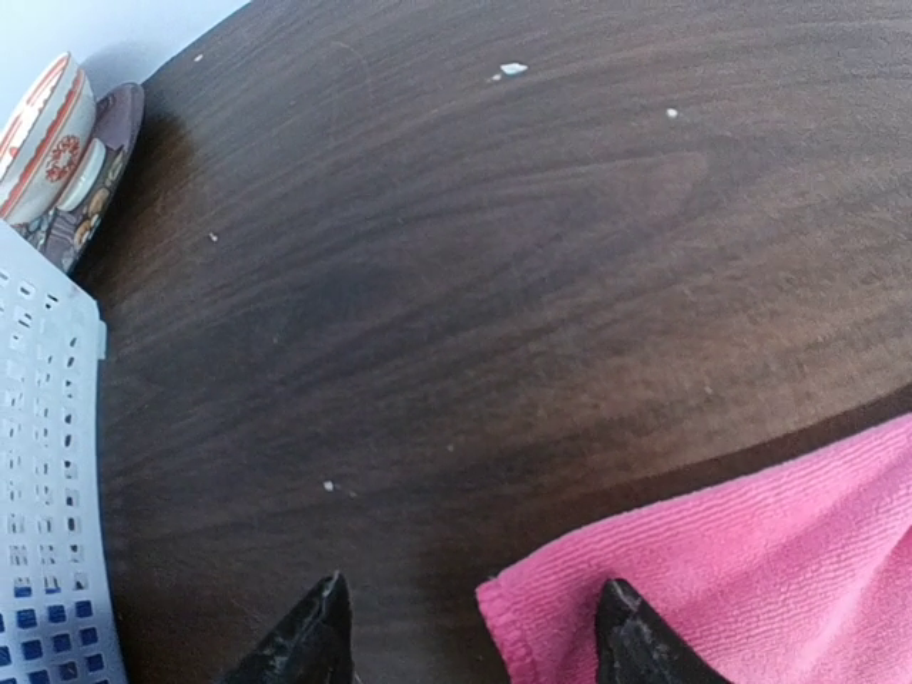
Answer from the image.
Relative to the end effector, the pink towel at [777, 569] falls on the right.
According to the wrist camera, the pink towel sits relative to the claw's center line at 1.0 cm up.
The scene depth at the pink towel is 8.3 cm.
